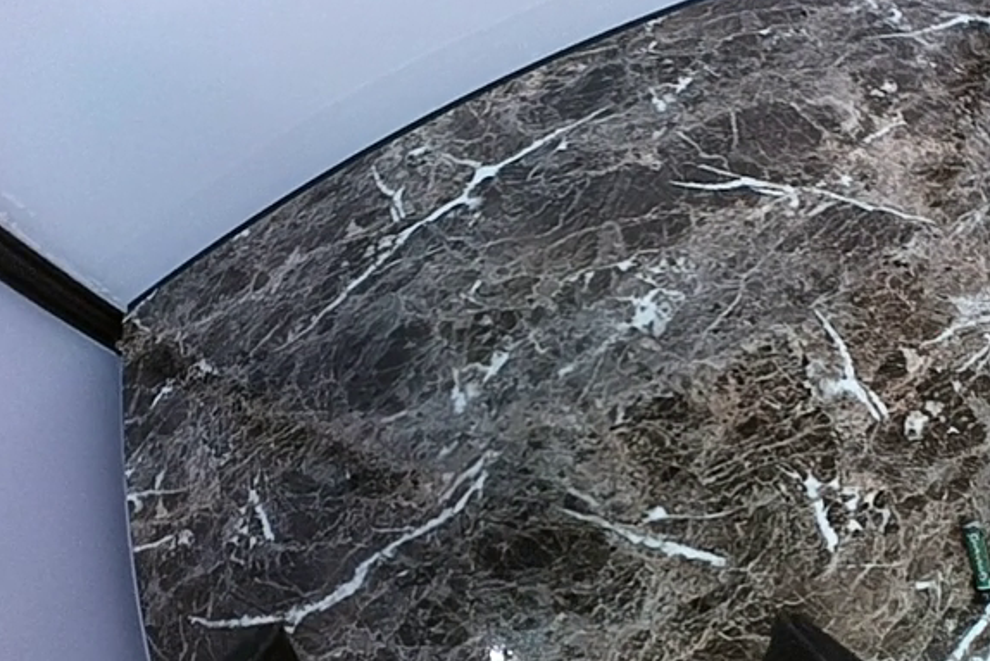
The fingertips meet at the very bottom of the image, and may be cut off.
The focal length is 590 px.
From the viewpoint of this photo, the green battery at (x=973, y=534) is twenty-two centimetres away.
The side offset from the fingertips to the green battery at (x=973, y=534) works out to twenty-two centimetres to the right.
